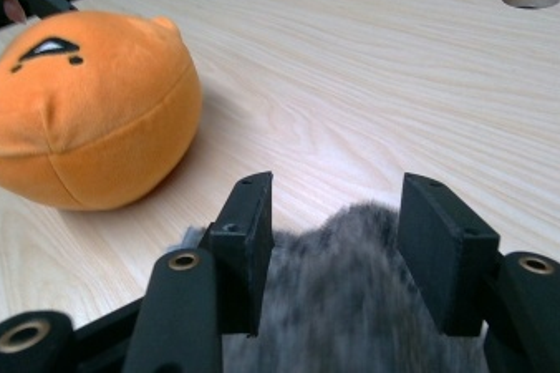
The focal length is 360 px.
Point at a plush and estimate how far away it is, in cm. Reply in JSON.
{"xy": [82, 106], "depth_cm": 16.7}
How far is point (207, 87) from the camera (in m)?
0.31
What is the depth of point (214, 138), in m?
0.26
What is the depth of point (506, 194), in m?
0.19
